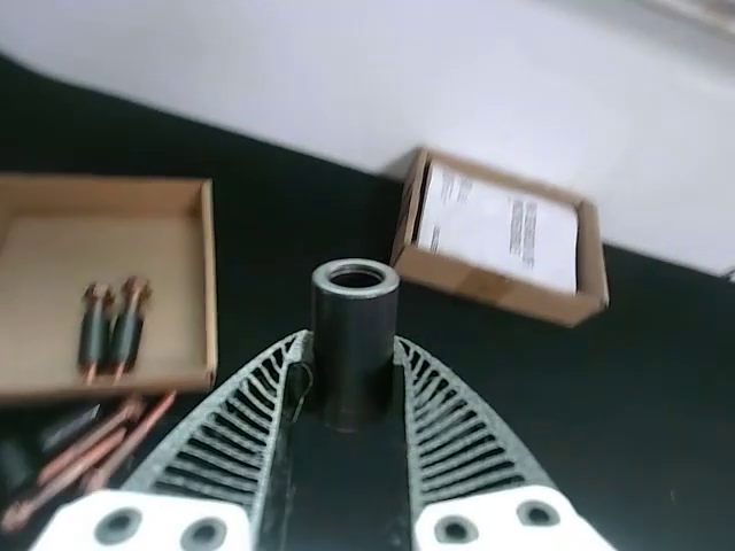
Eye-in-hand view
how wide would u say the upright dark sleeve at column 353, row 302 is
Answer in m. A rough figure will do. My estimate is 0.02 m.
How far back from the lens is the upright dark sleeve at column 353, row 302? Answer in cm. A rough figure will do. I'd estimate 12 cm.
